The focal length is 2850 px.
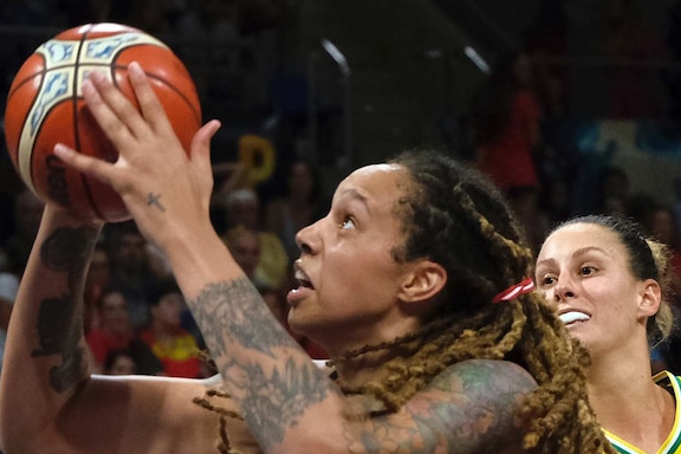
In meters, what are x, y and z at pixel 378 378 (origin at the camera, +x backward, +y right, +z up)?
(-4.62, 0.06, -0.25)

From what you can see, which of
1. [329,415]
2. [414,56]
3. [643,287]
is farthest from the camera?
[414,56]

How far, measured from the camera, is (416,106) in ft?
65.9

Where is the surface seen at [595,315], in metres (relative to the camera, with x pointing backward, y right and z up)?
(-6.58, 0.59, -0.20)

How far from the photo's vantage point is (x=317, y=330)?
4.72 metres

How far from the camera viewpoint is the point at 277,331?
4179mm

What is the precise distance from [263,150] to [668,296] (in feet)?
31.1

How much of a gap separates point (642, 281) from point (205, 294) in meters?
2.74

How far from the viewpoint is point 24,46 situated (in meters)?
16.5

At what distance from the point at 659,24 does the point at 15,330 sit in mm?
17462

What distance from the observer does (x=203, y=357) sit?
15.5ft

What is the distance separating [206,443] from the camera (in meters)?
5.11

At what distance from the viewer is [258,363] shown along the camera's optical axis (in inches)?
162

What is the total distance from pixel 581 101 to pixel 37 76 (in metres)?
14.6

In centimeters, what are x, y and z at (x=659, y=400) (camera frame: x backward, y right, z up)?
(-671, 75, -41)

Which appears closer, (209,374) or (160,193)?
(160,193)

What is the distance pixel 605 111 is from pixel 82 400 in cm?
1428

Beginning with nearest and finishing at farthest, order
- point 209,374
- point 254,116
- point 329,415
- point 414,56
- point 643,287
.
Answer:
point 329,415
point 643,287
point 209,374
point 254,116
point 414,56

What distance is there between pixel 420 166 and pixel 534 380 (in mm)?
535

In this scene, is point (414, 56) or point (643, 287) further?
point (414, 56)

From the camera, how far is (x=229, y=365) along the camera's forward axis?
415 cm

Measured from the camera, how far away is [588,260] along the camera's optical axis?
21.7 ft

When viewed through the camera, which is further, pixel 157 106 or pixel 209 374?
pixel 209 374
